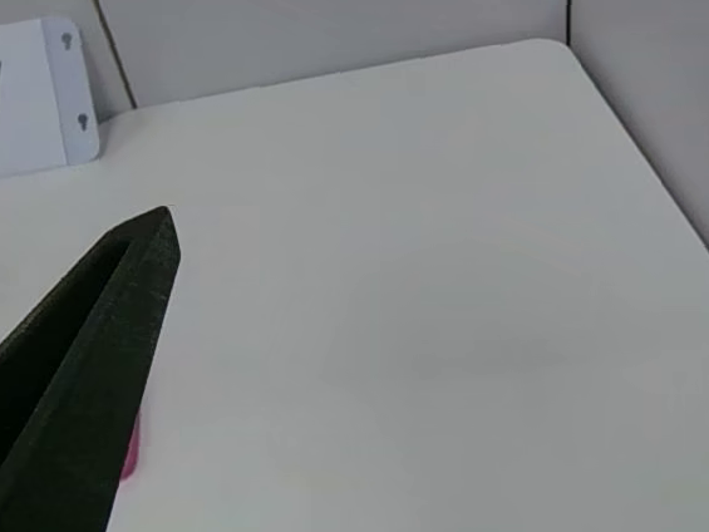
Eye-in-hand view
From where this photo was taken, how far away is pixel [704, 82]? I need it in inches.
Answer: 19.1 inches
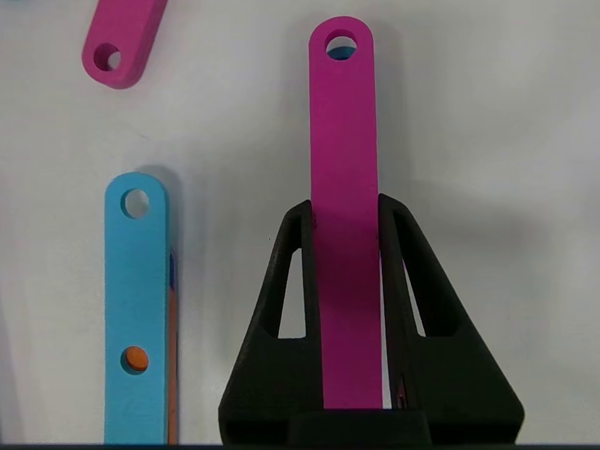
From where this photo was taken, how far away is pixel [194, 253]? I need it in inches.
Answer: 5.5 inches
